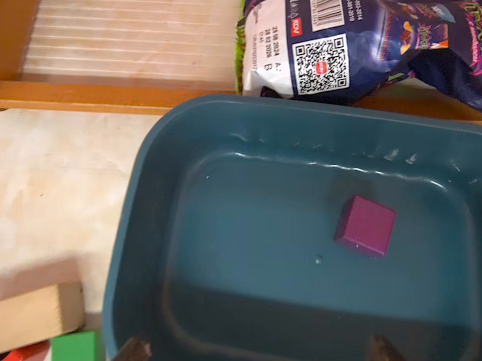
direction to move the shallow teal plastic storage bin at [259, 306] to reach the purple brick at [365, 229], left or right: right
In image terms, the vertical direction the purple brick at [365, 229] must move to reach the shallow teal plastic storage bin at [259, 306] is down.
